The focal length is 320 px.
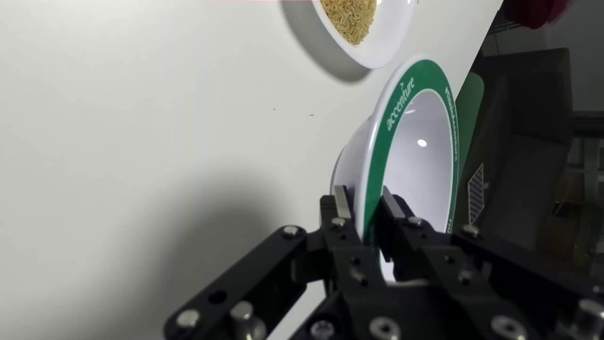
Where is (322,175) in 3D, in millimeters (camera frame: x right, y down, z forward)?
(35, 9, 445)

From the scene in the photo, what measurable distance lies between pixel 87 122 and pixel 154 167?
2.49 inches

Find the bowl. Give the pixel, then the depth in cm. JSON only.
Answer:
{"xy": [418, 156], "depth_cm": 23.8}

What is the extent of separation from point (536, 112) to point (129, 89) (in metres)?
2.24

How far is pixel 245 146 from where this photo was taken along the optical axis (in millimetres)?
355

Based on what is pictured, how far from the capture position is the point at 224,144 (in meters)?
0.34

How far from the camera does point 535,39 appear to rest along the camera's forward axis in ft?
7.29

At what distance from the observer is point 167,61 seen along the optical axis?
11.34 inches

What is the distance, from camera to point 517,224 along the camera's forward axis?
71.70 inches

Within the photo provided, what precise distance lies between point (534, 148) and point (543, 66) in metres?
0.56

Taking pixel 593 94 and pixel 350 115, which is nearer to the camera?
pixel 350 115

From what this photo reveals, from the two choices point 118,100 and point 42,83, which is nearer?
point 42,83

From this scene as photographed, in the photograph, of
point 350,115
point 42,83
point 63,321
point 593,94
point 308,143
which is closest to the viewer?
point 42,83

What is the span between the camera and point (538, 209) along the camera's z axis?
6.009 feet

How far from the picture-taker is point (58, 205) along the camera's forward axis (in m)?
0.25

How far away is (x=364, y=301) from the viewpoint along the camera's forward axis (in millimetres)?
79

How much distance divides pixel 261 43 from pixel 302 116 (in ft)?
0.33

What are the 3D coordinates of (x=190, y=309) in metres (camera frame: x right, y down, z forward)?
(-0.028, 0.036, 0.084)
